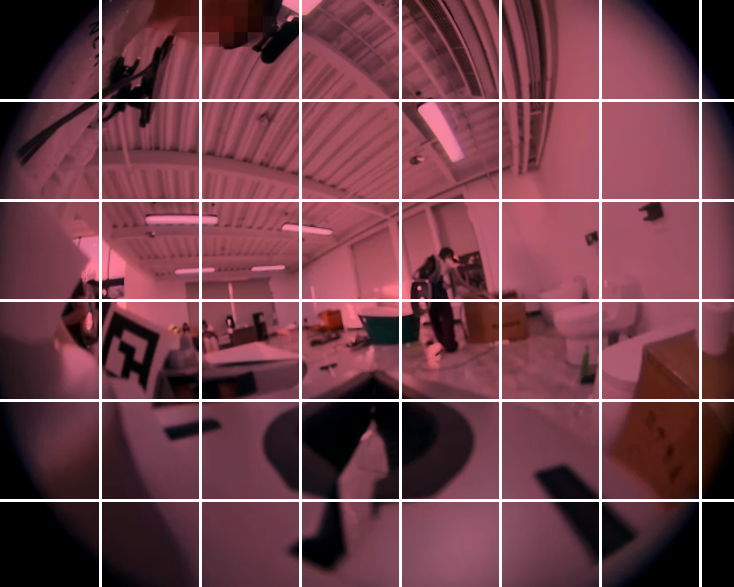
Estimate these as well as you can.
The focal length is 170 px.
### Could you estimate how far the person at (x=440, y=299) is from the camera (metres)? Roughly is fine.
2.0

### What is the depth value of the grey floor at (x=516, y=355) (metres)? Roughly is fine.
1.4

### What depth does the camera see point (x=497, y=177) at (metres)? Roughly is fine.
2.5

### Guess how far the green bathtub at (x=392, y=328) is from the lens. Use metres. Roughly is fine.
2.8

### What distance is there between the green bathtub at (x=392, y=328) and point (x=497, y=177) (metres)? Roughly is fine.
3.4

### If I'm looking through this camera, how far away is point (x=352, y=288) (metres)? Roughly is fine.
5.0

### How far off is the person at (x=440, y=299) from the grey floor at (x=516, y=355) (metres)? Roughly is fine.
1.1

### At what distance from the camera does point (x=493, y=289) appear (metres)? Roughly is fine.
2.8

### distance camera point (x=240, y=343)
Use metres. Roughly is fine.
2.7

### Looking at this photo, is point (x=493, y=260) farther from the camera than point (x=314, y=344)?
Nope.

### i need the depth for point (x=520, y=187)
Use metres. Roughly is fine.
2.2

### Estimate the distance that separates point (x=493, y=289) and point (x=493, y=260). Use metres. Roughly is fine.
0.5

